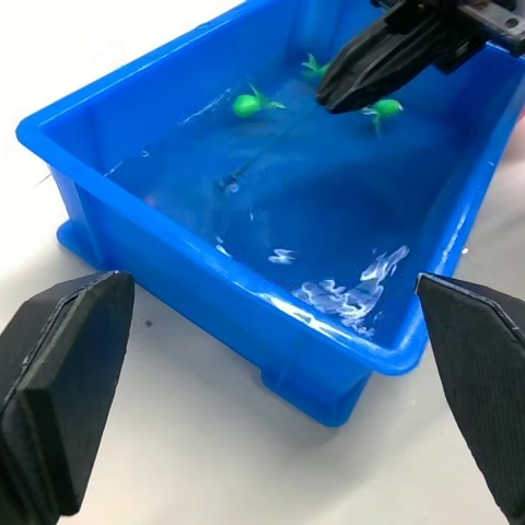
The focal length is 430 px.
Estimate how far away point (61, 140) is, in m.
0.212
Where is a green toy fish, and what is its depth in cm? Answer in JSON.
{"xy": [246, 104], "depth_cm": 31.0}
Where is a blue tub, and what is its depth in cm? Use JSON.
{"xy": [292, 257], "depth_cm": 24.7}
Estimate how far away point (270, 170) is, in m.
0.286
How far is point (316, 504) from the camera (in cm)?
18.4
